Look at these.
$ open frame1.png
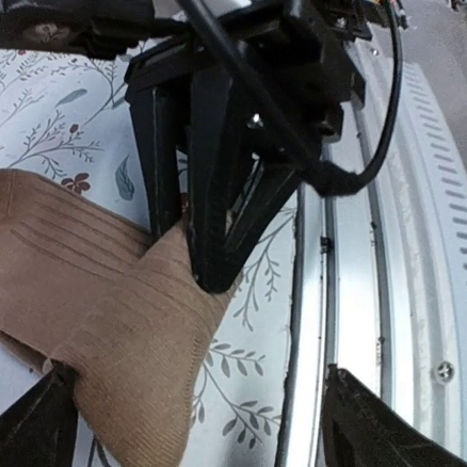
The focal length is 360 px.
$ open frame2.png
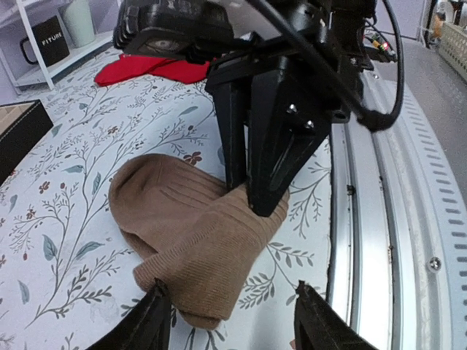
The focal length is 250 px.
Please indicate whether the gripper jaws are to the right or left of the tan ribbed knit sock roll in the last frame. right
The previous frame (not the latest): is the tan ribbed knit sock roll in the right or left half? left
